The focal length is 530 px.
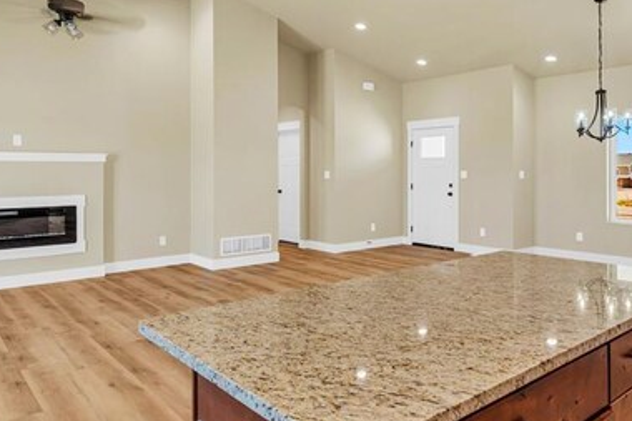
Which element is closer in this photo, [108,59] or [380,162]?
[108,59]

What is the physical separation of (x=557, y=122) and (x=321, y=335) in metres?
7.30

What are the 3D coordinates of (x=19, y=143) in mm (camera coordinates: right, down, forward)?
(-3266, -755, 6030)

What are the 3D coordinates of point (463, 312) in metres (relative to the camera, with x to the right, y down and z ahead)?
(0.40, 0.27, 1.45)

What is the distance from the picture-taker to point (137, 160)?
268 inches

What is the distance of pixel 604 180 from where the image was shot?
6992 mm

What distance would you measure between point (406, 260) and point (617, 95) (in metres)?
3.60

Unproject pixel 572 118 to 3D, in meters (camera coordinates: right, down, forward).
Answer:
(3.68, -1.31, 7.29)

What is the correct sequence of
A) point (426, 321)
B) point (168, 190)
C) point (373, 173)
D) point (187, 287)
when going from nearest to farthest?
point (426, 321) → point (187, 287) → point (168, 190) → point (373, 173)

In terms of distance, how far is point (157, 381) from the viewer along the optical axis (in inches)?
134

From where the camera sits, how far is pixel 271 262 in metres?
7.27

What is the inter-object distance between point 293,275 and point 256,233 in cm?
96

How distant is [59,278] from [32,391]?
3.28m

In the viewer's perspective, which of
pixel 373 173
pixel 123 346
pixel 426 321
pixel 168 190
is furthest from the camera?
pixel 373 173

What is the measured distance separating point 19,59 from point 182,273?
9.93ft

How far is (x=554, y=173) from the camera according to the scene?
7564 millimetres

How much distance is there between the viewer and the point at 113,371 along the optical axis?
356 cm

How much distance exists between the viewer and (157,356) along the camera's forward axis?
3.82 meters

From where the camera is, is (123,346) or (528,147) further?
(528,147)

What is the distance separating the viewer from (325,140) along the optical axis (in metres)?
8.17

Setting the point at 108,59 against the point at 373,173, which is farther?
the point at 373,173

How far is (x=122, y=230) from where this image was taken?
267 inches

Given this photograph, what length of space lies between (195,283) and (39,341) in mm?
2022
